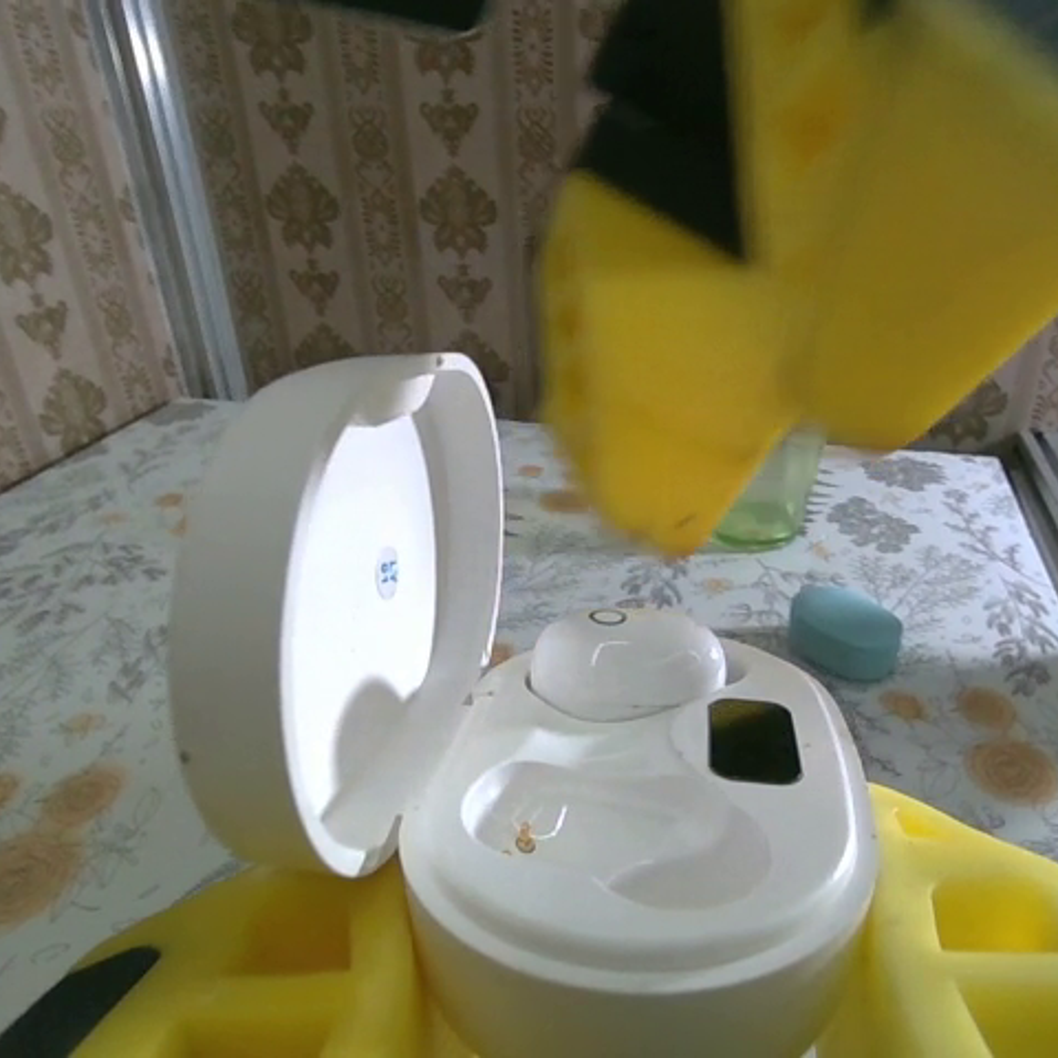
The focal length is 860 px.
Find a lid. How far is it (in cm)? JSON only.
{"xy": [338, 583], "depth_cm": 8.1}
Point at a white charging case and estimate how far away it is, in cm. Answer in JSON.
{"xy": [651, 882], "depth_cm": 6.4}
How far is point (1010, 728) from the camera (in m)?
0.392
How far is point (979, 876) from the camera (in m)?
0.069
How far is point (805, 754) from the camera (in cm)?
7.9
